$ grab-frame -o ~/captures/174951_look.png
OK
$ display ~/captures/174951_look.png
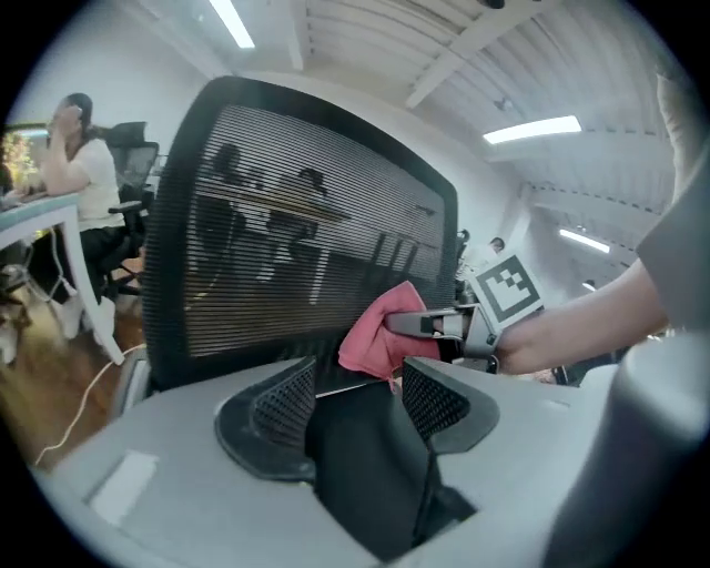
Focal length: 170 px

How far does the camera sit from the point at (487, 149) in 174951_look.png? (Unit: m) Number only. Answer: 2.054
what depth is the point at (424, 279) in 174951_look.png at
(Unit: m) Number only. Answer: 0.297
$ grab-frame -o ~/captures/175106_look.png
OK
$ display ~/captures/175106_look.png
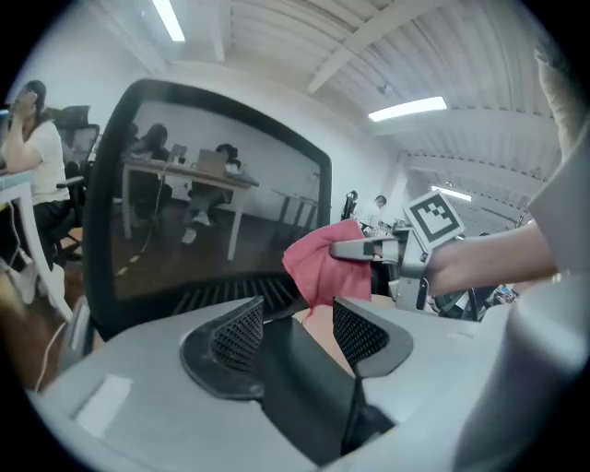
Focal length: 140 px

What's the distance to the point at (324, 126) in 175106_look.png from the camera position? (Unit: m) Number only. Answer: 2.310
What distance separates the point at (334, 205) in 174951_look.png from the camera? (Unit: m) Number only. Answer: 0.225
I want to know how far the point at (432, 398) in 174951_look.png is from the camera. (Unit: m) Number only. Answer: 0.068
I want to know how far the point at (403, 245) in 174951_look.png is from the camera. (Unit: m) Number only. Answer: 0.280
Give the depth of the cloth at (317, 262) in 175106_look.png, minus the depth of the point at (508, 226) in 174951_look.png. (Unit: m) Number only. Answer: -2.572
